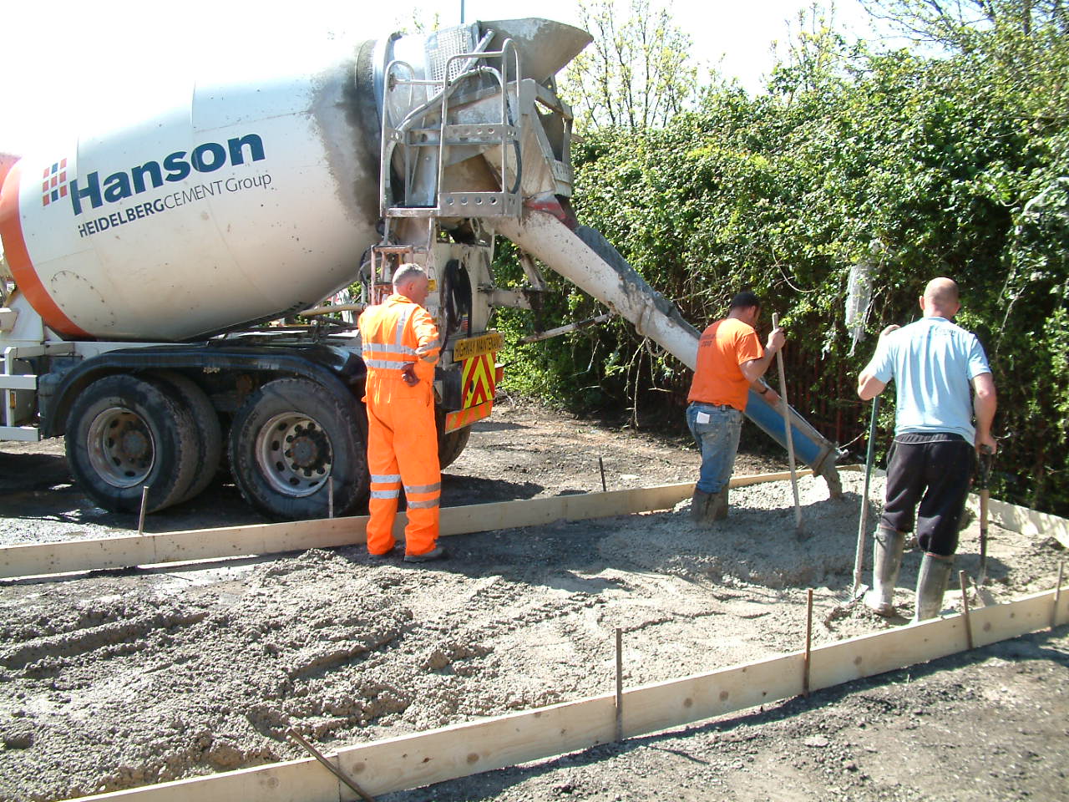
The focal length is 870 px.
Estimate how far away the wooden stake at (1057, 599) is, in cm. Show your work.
Endpoints: (1063, 561), (1052, 628)
Physical size ≈ 33.9 cm
Size in pixels = √((1063 − 1052)² + (628 − 561)²) = 68 px
Depth = focal length × physical size ÷ size in pixels = 870 × 33.9 ÷ 68 = 433.7 cm
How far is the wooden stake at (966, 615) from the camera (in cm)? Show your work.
Endpoints: (962, 570), (970, 650)
Physical size ≈ 37.7 cm
Size in pixels = √((970 − 962)² + (650 − 570)²) = 80 px
Depth = focal length × physical size ÷ size in pixels = 870 × 37.7 ÷ 80 = 410.0 cm
